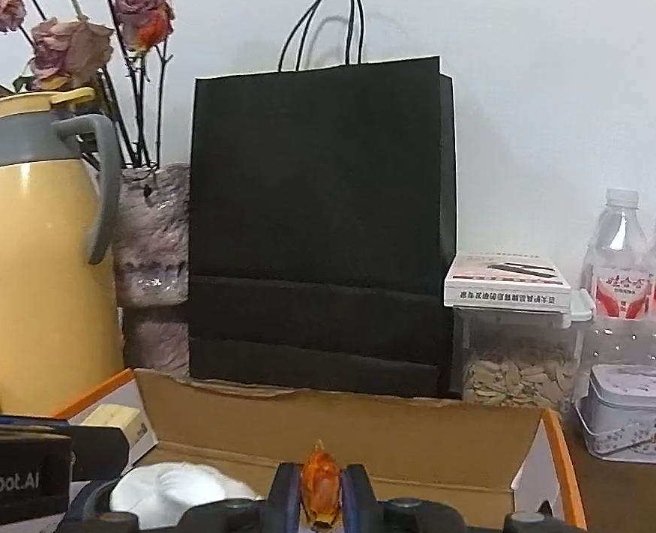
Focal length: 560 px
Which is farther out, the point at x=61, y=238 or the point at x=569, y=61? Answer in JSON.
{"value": "point at x=569, y=61"}

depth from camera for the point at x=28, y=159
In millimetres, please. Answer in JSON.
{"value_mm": 426}

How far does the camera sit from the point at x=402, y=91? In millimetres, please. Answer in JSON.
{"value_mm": 452}

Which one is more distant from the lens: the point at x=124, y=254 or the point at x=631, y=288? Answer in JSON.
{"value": "point at x=124, y=254"}

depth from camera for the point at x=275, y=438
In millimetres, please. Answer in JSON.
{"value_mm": 409}

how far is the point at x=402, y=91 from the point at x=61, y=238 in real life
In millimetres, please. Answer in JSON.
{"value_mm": 308}

